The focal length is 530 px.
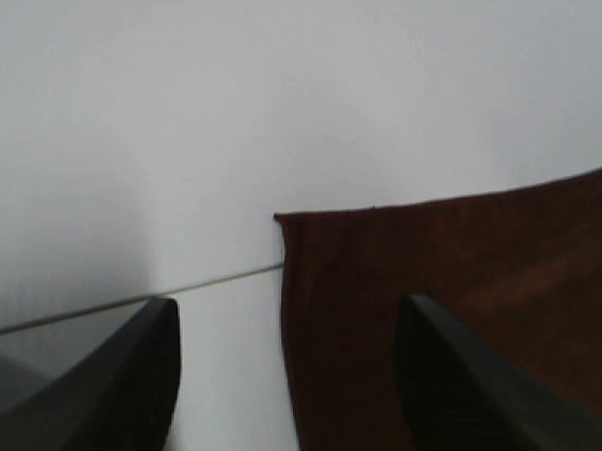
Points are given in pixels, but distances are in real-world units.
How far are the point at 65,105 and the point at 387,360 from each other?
1.059 feet

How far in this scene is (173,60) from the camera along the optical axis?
44.8 centimetres

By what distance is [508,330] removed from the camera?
34.6cm

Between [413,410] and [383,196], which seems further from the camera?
[383,196]

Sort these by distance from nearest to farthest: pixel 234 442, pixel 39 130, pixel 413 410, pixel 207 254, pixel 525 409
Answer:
pixel 525 409 < pixel 413 410 < pixel 234 442 < pixel 207 254 < pixel 39 130

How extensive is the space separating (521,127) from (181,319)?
11.40 inches

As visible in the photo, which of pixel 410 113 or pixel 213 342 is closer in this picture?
pixel 213 342

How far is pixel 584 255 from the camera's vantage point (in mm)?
363

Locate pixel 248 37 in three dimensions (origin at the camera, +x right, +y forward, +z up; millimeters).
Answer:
(-46, 458, 166)

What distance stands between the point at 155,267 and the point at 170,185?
0.216 feet

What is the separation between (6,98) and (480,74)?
0.394 metres

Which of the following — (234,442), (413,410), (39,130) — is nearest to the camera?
(413,410)

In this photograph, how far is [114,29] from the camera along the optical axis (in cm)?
46.4

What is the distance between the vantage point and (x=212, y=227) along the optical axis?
38.1cm

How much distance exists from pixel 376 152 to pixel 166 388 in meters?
0.320

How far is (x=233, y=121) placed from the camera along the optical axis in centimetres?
42.0

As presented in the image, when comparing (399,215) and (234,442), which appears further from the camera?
(399,215)

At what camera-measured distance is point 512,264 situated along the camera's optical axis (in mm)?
363

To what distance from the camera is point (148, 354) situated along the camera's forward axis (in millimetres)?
96

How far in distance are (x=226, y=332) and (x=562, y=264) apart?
22.8 cm

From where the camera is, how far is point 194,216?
15.13 inches

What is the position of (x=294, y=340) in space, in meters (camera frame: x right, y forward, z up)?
(-0.004, 0.347, -0.074)

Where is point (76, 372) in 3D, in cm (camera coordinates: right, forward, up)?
(-3.6, 8.6, -2.3)
